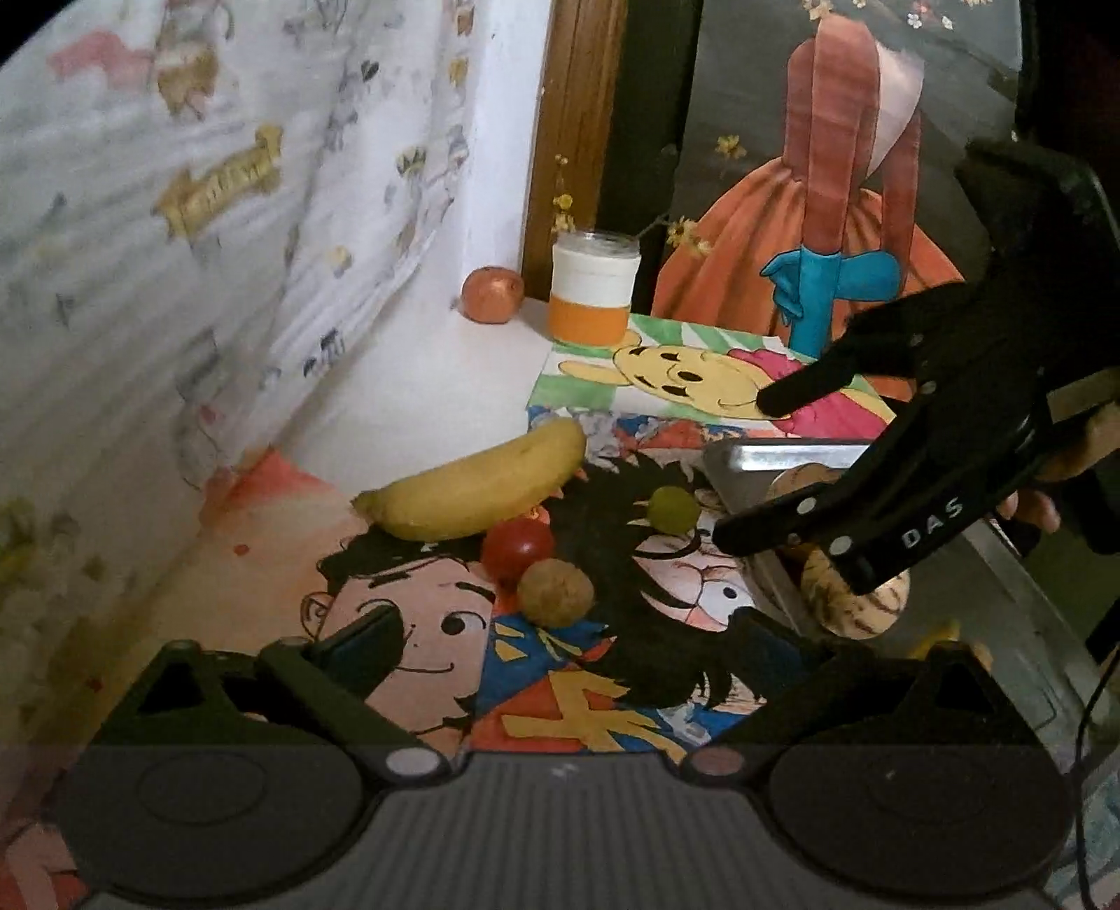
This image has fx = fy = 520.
To grasp the green round fruit @ [674, 509], the gripper must open about 1.1 inches.
The camera sees the small red tomato @ [515, 544] at a depth of 8.2 inches.
Measured from the camera, the yellow banana @ [464, 497] is 9.0 inches away.
